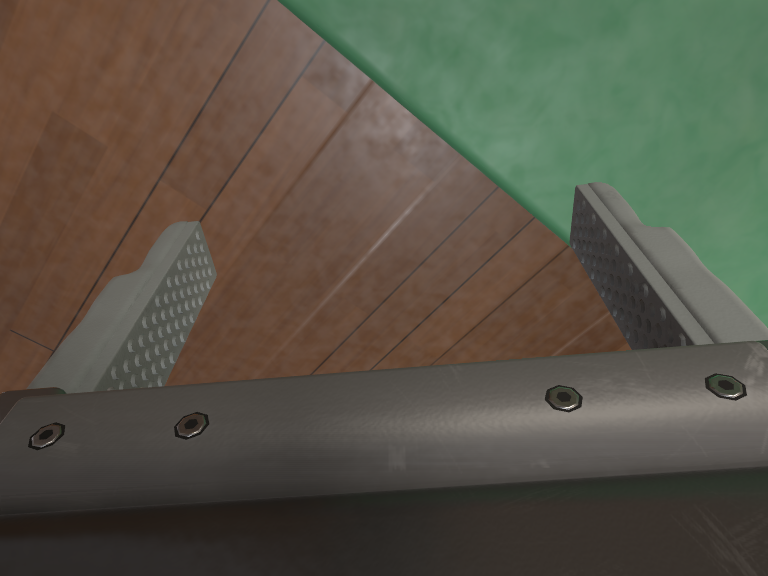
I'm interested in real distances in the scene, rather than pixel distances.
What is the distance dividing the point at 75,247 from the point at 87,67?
0.512m

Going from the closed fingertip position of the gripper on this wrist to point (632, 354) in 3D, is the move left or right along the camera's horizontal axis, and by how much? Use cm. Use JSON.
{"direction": "right", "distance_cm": 3.4}

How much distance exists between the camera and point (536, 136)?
46.2 centimetres

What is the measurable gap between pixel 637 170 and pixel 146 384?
0.474 meters

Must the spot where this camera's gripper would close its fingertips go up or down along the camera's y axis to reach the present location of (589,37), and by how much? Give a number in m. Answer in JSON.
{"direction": "up", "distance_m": 0.179}

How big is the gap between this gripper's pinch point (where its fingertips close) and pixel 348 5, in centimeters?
31.5

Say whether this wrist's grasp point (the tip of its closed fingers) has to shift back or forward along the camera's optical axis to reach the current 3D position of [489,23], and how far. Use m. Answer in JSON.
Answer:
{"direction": "forward", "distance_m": 0.250}

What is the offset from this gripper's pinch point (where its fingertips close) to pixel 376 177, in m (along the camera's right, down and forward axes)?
(-0.020, -0.270, 1.220)

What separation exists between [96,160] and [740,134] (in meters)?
1.388

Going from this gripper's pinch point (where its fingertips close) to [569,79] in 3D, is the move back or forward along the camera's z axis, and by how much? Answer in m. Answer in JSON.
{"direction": "forward", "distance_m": 0.273}

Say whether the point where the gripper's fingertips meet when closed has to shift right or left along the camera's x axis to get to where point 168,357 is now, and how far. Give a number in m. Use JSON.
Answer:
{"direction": "left", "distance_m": 0.055}

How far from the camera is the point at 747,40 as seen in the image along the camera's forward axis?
41.9 cm

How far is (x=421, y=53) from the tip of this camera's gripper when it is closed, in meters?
0.314

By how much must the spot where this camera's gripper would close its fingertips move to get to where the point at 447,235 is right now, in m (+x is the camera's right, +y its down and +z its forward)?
(0.175, -0.128, 1.315)

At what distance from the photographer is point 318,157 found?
1.353 m

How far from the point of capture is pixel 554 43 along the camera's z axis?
1.380ft

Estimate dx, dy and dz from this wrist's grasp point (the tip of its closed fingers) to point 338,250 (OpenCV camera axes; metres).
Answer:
(-0.129, -0.089, 1.342)

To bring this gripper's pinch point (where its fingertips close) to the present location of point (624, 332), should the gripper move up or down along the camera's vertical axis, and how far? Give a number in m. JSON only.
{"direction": "down", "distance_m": 0.028}

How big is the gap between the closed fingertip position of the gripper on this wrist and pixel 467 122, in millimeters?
326

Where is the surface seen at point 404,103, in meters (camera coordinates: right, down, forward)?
(0.017, -0.156, 0.452)
